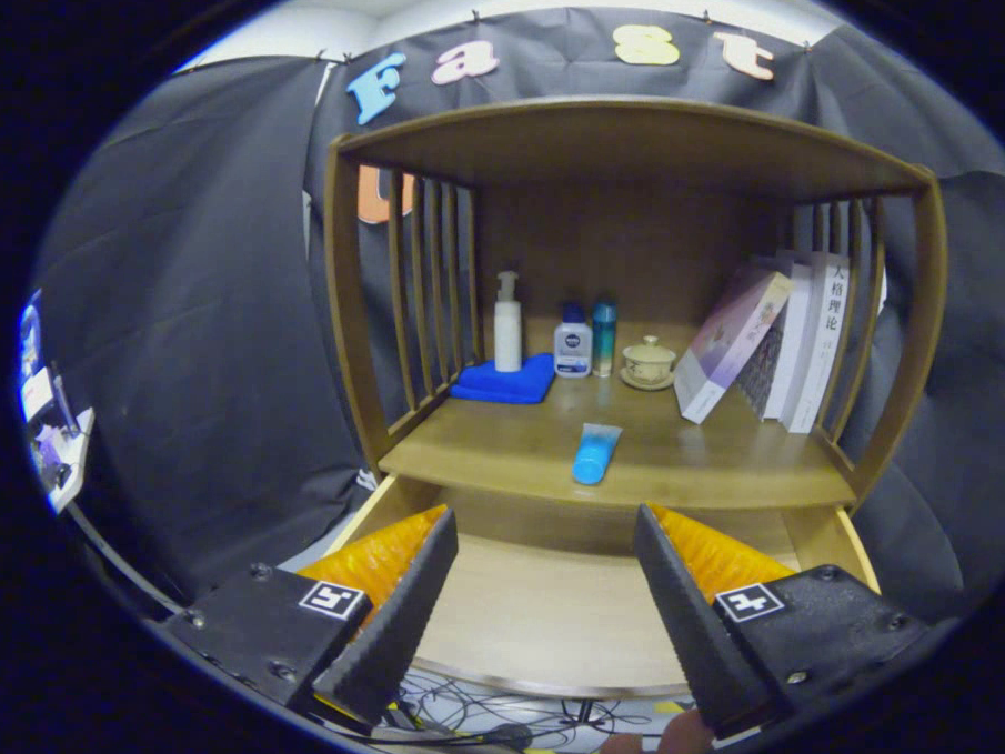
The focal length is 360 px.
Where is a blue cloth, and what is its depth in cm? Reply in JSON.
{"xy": [483, 384], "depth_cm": 52.4}
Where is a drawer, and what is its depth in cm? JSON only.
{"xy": [542, 629], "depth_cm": 26.2}
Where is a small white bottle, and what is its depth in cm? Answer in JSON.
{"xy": [508, 309], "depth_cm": 57.0}
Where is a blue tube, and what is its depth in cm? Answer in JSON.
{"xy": [602, 434], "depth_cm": 39.6}
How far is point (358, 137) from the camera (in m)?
0.212
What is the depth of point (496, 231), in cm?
55.8
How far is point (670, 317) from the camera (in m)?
0.571
